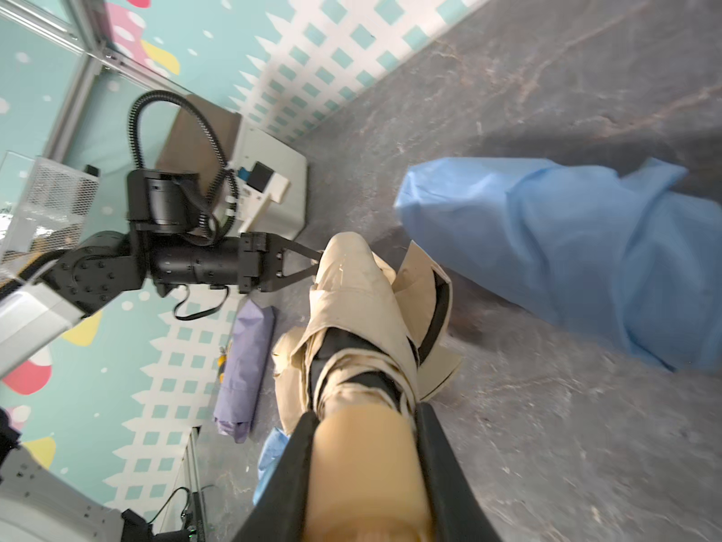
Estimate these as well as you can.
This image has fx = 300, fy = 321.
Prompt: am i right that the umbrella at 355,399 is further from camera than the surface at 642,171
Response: No.

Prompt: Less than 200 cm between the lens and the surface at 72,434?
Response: Yes.

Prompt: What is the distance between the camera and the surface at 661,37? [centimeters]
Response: 16.3 cm.

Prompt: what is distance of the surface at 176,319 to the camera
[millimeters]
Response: 751 mm.

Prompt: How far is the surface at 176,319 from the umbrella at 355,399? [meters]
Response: 0.820 m.

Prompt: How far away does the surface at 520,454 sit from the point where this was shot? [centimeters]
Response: 16.9 cm.

